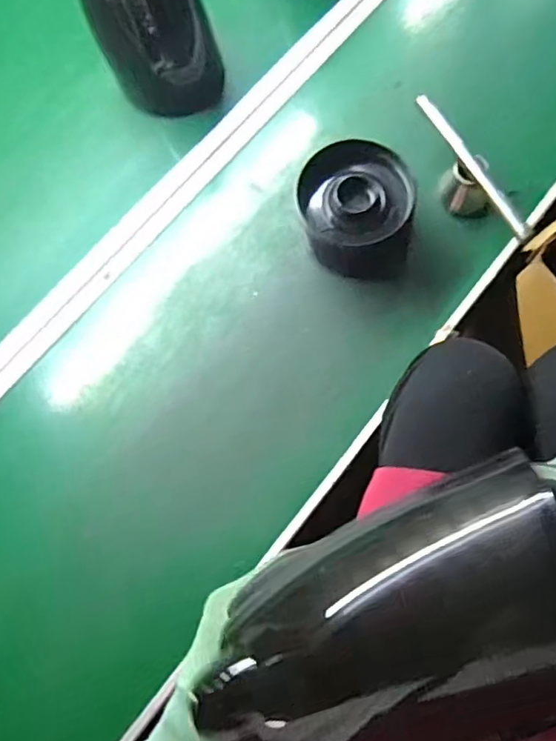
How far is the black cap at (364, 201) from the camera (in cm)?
63.5
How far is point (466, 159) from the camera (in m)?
0.628
